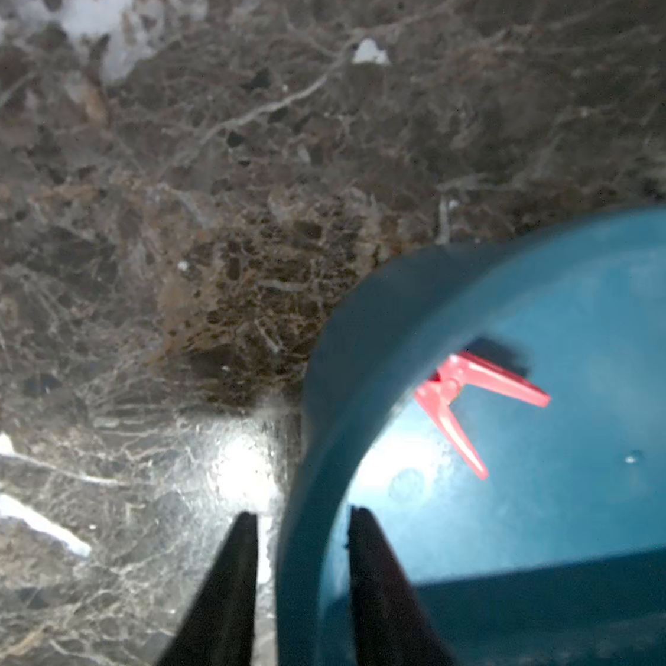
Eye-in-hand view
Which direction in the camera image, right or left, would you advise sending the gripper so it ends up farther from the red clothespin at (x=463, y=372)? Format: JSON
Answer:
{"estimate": "left"}
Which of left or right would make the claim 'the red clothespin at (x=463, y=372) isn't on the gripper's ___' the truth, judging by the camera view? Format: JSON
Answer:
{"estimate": "left"}
